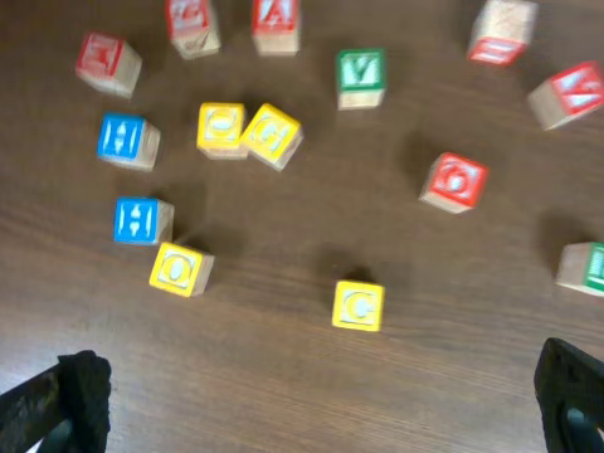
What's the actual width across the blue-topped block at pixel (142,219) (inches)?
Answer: 1.4 in
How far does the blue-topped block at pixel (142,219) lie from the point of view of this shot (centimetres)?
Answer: 27.9 cm
